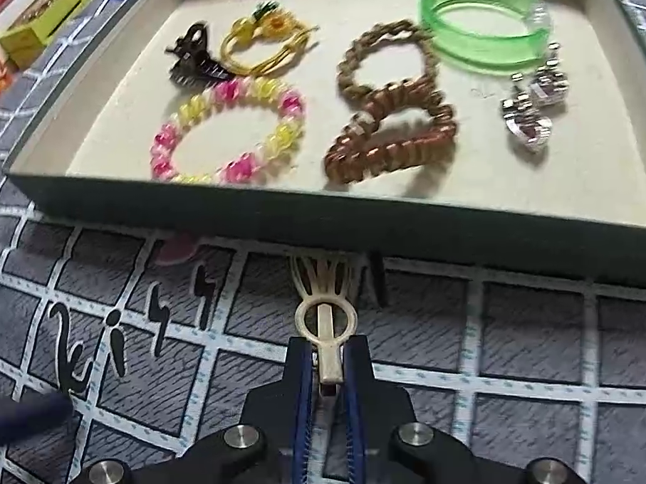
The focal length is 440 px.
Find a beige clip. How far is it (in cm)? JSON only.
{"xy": [320, 280], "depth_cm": 15.1}
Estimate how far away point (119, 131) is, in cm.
21.1
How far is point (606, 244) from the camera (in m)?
0.12
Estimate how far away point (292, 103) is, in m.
0.19
